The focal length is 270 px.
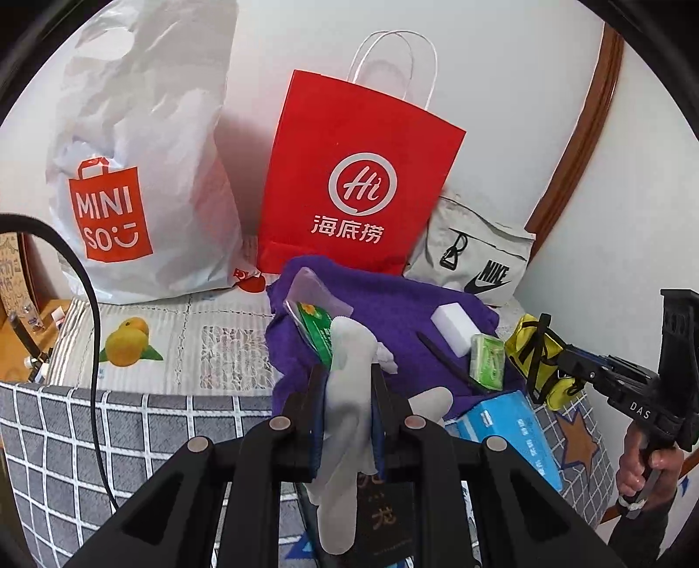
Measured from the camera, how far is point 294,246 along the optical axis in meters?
0.35

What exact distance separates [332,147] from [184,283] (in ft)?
0.73

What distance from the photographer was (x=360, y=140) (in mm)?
263

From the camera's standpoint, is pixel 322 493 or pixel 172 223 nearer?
pixel 322 493

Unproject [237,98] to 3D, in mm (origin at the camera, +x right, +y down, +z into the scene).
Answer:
(-155, -297, 281)

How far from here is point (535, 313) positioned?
0.67 m

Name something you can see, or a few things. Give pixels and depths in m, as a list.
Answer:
- purple towel [393, 315]: 0.388 m
- white glove [350, 385]: 0.097 m
- red bag [354, 175]: 0.292 m

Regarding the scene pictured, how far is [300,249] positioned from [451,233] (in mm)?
248

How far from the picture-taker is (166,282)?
0.785 ft

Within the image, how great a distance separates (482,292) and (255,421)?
44.5 centimetres

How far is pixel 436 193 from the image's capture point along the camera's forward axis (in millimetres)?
332

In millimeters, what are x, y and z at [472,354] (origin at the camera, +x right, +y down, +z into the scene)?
(179, 71, 343)

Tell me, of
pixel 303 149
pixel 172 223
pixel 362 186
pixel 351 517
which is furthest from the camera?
pixel 362 186

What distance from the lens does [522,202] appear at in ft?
1.93

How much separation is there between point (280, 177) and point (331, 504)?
12.08 inches

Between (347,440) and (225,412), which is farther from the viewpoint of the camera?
(225,412)

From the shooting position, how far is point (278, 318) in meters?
0.27

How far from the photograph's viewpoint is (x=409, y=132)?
26.3 centimetres
